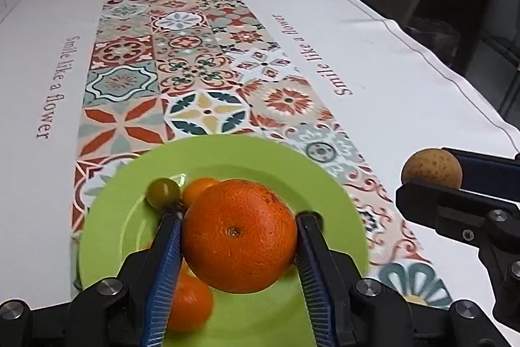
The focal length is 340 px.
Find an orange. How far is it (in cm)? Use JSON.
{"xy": [237, 231], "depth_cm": 10.1}
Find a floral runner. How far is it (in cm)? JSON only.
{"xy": [182, 62], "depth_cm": 47.1}
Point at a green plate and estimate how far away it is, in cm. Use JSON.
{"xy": [256, 336], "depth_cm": 19.6}
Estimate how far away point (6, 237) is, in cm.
24.5
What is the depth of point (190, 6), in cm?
64.3
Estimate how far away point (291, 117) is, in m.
0.39
